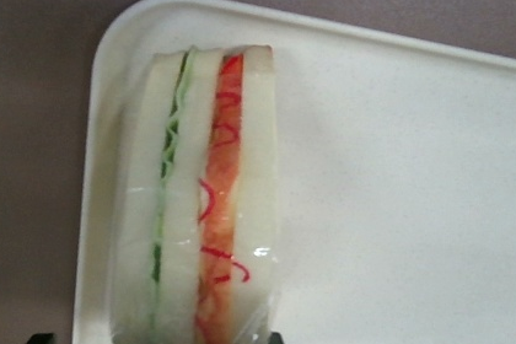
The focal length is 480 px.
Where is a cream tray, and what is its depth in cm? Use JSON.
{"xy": [415, 225], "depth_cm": 21.7}
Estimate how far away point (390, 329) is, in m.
0.24
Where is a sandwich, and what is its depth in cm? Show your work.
Position in the image: (194, 250)
Endpoints: (114, 256), (276, 259)
Size in the image = sqrt((276 - 114)**2 + (259 - 256)**2) = 162 px
True size ~ 4.7 cm
Distance from the camera = focal length * true size / size in the image = 480 * 4.7 / 162 = 13.9 cm
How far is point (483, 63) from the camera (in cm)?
19.2
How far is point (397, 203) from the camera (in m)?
0.21
